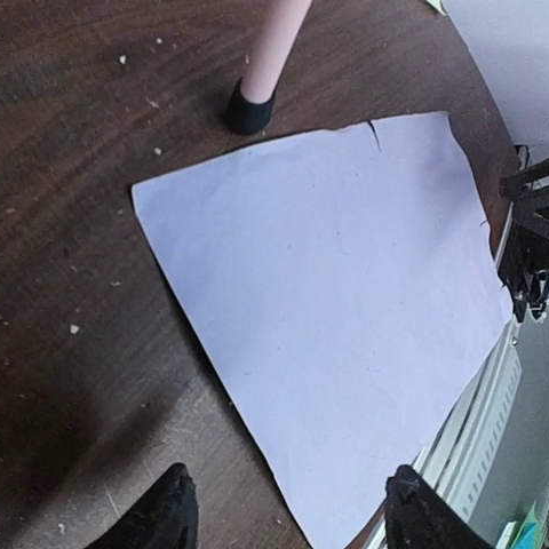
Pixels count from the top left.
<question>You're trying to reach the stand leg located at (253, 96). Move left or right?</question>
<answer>left</answer>
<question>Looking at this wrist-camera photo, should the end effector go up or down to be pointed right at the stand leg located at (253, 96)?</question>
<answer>up</answer>
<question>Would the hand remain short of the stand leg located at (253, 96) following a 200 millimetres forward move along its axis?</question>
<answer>No</answer>
